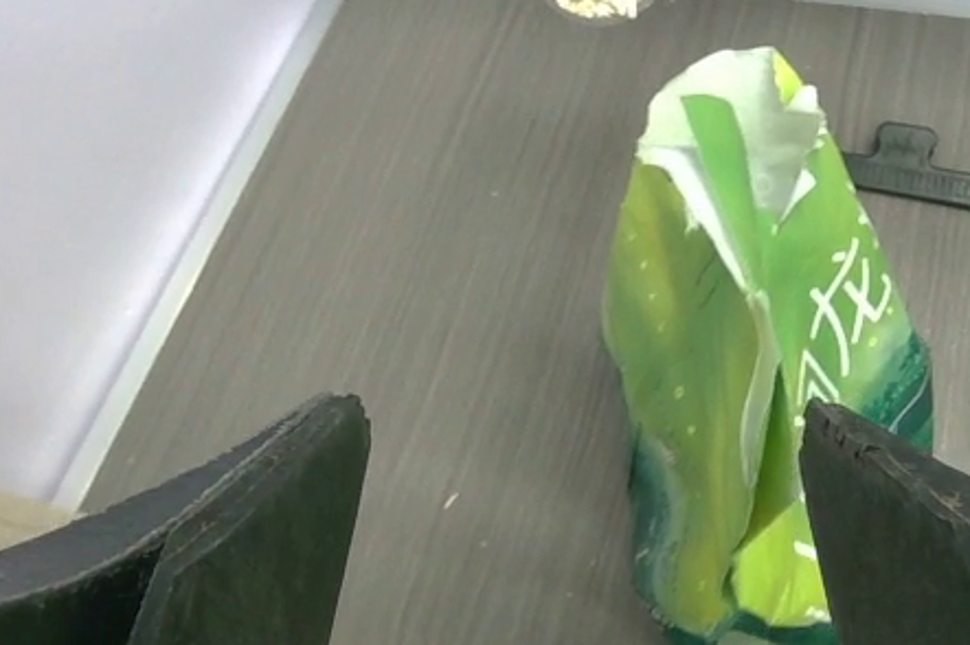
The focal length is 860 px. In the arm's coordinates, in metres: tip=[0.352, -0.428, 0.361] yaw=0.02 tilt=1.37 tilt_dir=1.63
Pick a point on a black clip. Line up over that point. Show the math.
Black clip: at (898, 167)
Where the gripper would land: (688, 603)
Error right in the image: about 0.133 m
Error up in the image: about 0.281 m
Image right, in the arm's axes = (cos(yaw), sin(yaw)) = (cos(0.02), sin(0.02)) = (1.000, 0.020)
Image up, in the arm's axes = (-sin(yaw), cos(yaw)) = (-0.020, 1.000)
Move = error right * image right + error up * image up = 0.133 * (1.000, 0.020) + 0.281 * (-0.020, 1.000) = (0.127, 0.284) m
Goal = tip + move = (0.352, -0.428) + (0.127, 0.284) = (0.479, -0.144) m
Distance to move = sqrt(0.127^2 + 0.284^2) = 0.311 m
Lined up before the move (within 0.02 m)? 0.311 >= 0.02, so no
